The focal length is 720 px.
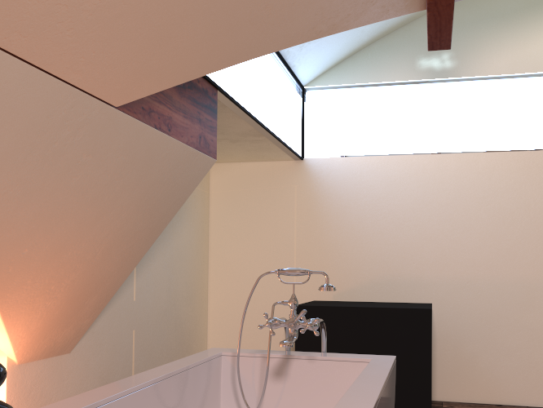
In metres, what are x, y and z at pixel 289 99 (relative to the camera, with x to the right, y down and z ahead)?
(0.14, -0.81, 5.76)

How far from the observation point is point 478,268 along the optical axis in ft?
18.5

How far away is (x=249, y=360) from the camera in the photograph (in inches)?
118

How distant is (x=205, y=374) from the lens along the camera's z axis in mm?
2798

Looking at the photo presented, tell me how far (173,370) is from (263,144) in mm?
3004

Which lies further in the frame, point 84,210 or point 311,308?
point 311,308

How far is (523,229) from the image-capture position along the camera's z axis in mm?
5605

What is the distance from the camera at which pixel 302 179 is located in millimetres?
6007

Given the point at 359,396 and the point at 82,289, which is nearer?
the point at 359,396

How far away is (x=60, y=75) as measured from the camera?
207 centimetres

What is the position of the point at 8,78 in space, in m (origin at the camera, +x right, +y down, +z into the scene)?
(-0.70, -0.33, 1.90)

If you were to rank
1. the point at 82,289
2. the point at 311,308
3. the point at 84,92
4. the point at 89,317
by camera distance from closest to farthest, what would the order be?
the point at 84,92, the point at 82,289, the point at 89,317, the point at 311,308

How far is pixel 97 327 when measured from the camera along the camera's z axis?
4031mm

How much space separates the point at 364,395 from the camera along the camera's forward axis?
2050 mm

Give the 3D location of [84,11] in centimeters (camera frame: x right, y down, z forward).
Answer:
(-48, -49, 186)

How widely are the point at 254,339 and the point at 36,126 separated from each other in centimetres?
411

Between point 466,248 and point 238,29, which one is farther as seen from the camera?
point 466,248

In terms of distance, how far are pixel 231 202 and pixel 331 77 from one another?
4.34 feet

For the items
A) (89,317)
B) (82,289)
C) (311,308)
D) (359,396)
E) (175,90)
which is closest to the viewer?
(359,396)

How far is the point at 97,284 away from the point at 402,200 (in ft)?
10.1

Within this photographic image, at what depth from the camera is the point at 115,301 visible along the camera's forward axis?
4.27m

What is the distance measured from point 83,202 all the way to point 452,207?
3686mm

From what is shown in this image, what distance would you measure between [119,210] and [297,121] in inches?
127
